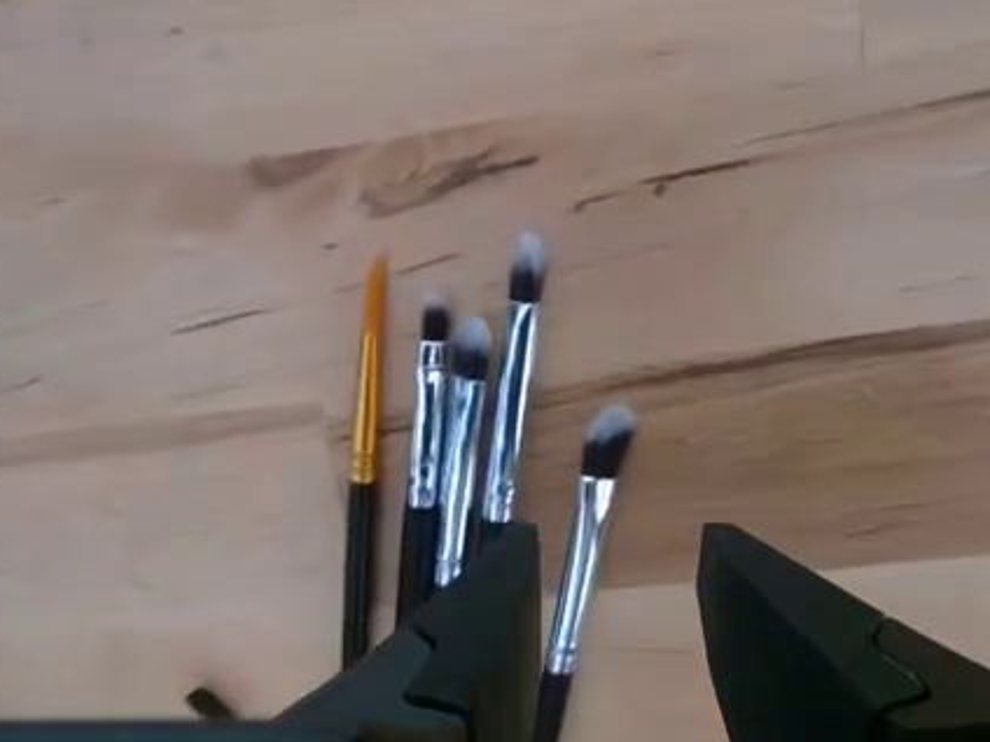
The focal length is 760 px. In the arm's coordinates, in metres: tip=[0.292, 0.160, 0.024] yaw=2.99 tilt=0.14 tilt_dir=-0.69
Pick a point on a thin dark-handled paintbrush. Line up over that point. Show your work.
Thin dark-handled paintbrush: pixel (608, 435)
Going straight down, the gripper lands at: (638, 474)
Offset right in the picture: about -0.005 m
Offset up in the picture: about 0.007 m
Picture right, in the arm's axes = (cos(yaw), sin(yaw)) = (cos(2.99), sin(2.99)) = (-0.989, 0.151)
Picture up, in the arm's axes = (-sin(yaw), cos(yaw)) = (-0.151, -0.989)
Move = offset right * picture right + offset up * picture up = -0.005 * (-0.989, 0.151) + 0.007 * (-0.151, -0.989) = (0.004, -0.008) m
Target = tip + move = (0.292, 0.160) + (0.004, -0.008) = (0.296, 0.152) m
Length of the move = sqrt(0.004^2 + (-0.008)^2) = 0.009 m
Lined up before the move (within 0.02 m)? 0.009 < 0.02, so yes
